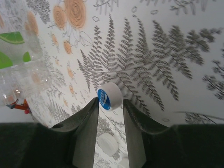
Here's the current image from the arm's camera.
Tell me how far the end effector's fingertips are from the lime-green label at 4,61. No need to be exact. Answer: 8 in
